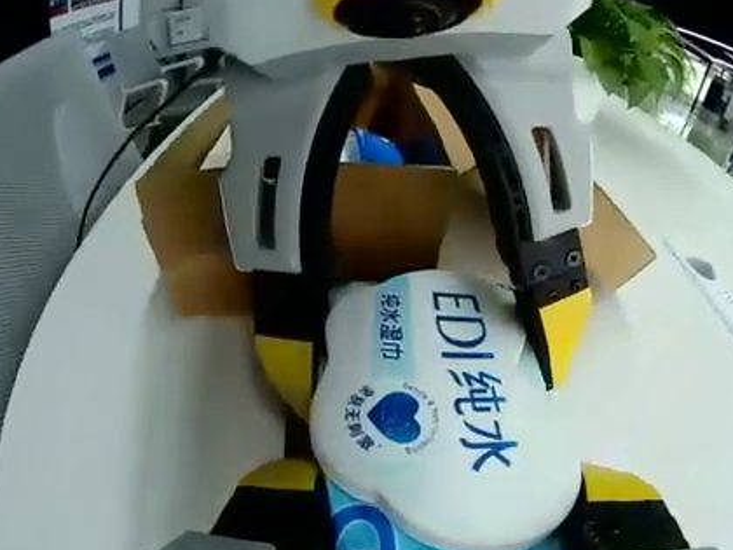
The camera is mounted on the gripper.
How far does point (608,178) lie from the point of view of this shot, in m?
Depth: 0.388 m.
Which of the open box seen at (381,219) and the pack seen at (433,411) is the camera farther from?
I'd go with the open box.
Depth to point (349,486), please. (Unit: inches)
It's roughly 3.1 in from the lens.
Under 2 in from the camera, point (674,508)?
no
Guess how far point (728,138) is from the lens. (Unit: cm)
305.7 cm or so.
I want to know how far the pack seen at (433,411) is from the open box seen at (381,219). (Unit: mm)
It comes to 100 mm.
